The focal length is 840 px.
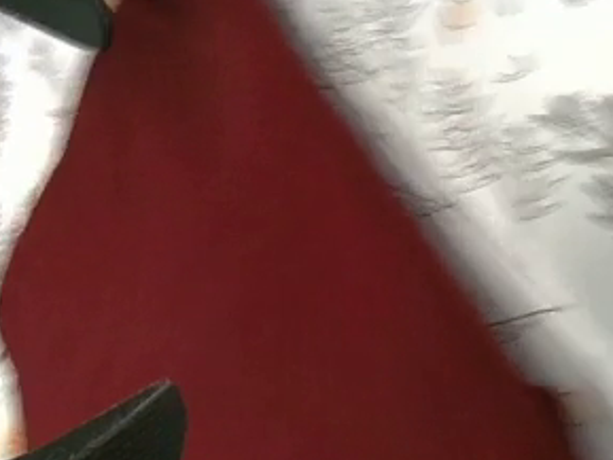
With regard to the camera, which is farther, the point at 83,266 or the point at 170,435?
the point at 83,266

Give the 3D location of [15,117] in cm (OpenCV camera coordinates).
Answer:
(-13.9, -5.4, 42.9)

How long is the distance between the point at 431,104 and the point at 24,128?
0.842 feet

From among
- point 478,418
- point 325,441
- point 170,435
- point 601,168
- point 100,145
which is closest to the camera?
point 170,435

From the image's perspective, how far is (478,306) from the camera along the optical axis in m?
0.216

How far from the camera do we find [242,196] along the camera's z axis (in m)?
0.279

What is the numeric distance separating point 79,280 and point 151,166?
2.75 inches

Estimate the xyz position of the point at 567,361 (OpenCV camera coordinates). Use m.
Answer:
(0.063, 0.032, 0.195)

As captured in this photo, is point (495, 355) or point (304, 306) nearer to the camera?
point (495, 355)

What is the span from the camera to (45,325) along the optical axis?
0.378 meters

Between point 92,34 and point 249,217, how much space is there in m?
0.074

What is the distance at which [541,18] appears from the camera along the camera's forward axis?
0.204m

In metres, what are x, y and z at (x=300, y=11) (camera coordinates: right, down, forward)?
(-0.001, -0.068, 0.271)

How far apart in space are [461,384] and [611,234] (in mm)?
58

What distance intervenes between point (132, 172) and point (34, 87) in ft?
0.367

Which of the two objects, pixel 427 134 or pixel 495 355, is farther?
pixel 427 134

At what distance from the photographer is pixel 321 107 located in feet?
0.852

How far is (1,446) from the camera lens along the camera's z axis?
0.447 meters

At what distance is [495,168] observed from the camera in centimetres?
21.3

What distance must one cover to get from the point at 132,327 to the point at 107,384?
0.029 m

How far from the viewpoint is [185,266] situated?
11.86 inches

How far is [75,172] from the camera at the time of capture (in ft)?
1.195

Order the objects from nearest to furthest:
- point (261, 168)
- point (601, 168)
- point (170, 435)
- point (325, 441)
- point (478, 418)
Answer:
point (170, 435), point (601, 168), point (478, 418), point (325, 441), point (261, 168)
